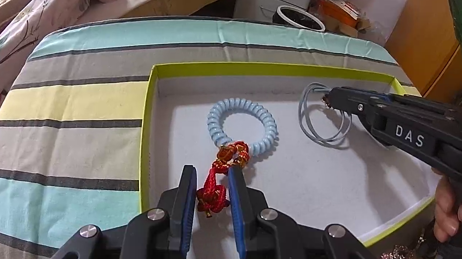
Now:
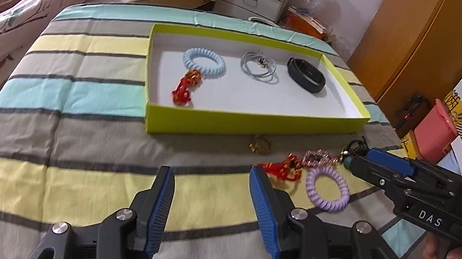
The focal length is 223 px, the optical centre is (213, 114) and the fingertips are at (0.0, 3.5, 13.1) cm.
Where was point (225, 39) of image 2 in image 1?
[270, 76]
